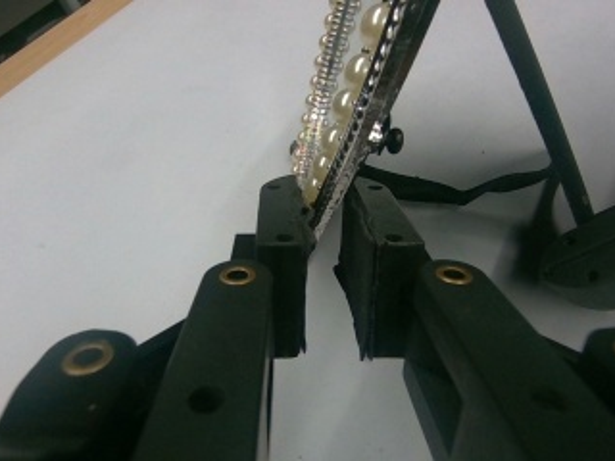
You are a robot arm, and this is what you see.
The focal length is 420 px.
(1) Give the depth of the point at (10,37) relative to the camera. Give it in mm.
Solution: 1520 millimeters
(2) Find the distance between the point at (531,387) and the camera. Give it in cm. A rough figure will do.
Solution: 6 centimeters
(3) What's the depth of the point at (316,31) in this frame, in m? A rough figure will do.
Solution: 0.27 meters
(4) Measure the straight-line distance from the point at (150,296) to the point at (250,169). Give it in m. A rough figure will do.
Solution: 0.08 meters
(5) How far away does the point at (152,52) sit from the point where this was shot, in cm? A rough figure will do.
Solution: 29 centimeters
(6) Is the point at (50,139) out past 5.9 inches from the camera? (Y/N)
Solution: Y
